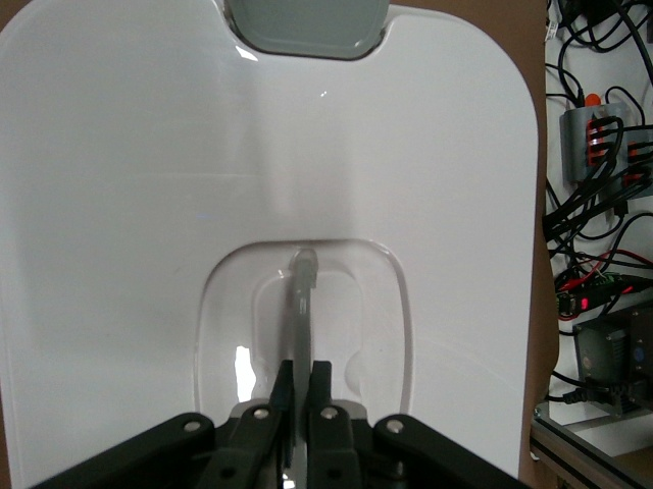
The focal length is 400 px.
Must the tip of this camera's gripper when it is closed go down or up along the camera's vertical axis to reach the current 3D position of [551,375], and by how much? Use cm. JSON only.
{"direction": "down", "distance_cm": 11.3}

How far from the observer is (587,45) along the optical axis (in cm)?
52.9

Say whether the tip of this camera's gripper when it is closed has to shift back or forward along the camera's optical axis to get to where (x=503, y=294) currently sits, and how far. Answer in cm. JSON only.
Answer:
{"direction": "forward", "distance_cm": 3.0}

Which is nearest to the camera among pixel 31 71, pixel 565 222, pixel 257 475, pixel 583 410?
pixel 257 475

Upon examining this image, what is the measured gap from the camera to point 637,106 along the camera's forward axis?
1.807 feet

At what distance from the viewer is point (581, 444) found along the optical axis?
0.472m

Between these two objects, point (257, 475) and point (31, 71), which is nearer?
point (257, 475)

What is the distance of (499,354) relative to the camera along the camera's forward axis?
0.650 ft

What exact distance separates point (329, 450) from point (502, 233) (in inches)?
5.50

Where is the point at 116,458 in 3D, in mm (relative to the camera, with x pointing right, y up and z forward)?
(-52, -52, 97)

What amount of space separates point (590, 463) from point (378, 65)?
1.634 ft

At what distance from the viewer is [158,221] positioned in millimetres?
159

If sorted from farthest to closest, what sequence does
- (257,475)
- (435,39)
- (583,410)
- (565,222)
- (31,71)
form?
(583,410)
(565,222)
(435,39)
(31,71)
(257,475)

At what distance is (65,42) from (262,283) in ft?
0.387

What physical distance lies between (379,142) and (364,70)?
0.099ft

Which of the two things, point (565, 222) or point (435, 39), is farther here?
point (565, 222)

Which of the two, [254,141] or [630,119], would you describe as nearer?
[254,141]

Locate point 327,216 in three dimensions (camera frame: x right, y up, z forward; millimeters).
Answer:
(-1, 14, 169)

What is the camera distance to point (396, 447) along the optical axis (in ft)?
0.338

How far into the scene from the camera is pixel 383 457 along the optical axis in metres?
0.107

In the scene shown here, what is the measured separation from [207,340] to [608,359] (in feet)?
1.805

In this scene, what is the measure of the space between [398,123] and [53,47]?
0.447ft

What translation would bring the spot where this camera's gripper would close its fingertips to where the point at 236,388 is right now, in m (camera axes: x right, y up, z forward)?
(-0.030, 0.001, 0.007)

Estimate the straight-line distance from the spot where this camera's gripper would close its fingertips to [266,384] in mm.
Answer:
18

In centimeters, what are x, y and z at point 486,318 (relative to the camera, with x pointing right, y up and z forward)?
(7.7, -3.4, 19.4)

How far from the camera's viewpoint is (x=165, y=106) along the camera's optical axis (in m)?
0.154

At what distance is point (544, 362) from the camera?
0.530m
